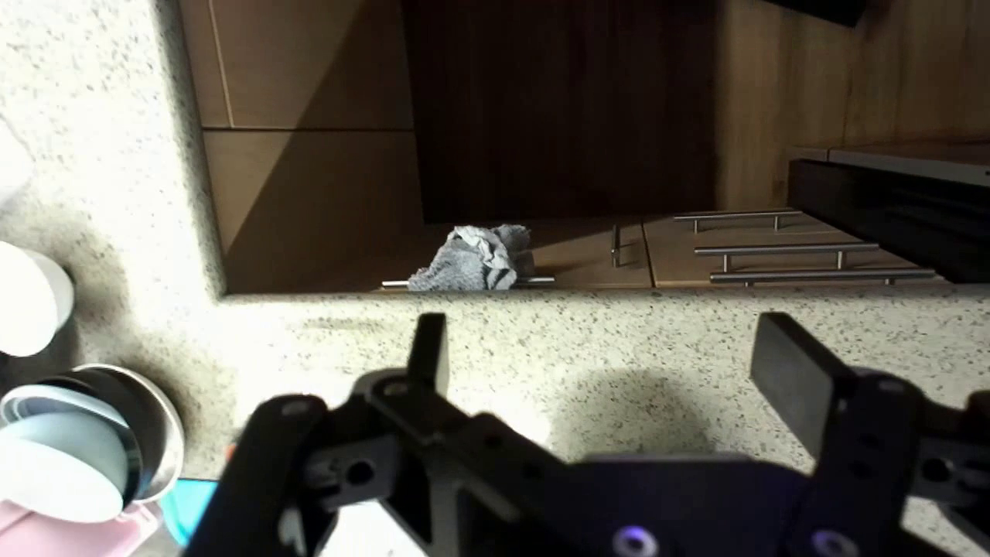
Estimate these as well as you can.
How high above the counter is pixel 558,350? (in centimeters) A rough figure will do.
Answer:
0 centimetres
